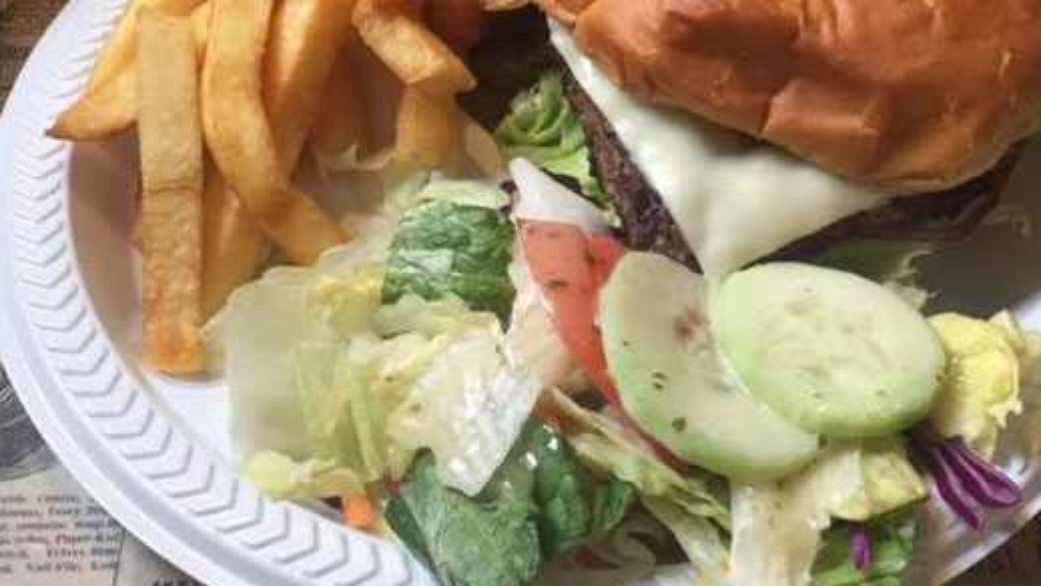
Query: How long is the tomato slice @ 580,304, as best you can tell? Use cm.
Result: roughly 6 cm
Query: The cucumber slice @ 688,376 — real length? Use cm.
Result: roughly 5 cm
